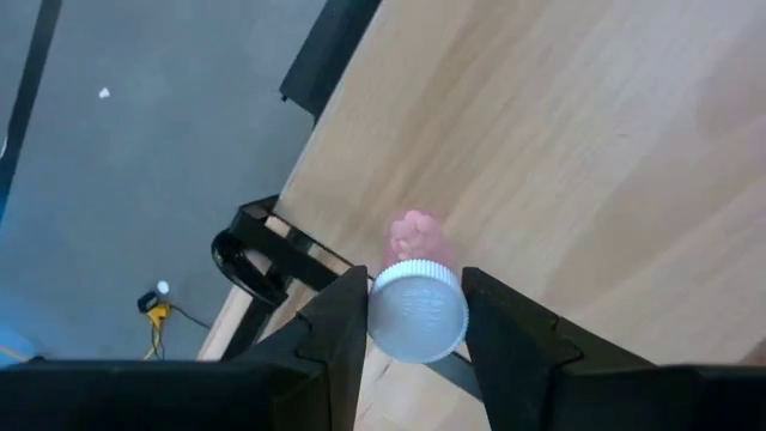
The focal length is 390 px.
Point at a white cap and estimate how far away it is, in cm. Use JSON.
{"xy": [419, 305], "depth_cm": 9.5}
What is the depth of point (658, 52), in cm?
13.4
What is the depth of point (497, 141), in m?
0.15
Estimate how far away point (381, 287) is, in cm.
9.7
